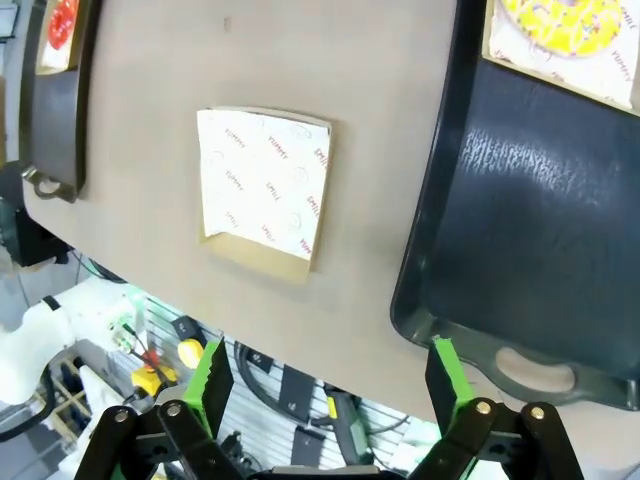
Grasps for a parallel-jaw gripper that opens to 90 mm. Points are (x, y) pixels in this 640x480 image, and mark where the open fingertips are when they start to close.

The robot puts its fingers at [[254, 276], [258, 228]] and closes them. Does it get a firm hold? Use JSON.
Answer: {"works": true}

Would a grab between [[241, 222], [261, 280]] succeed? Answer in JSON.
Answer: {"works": true}

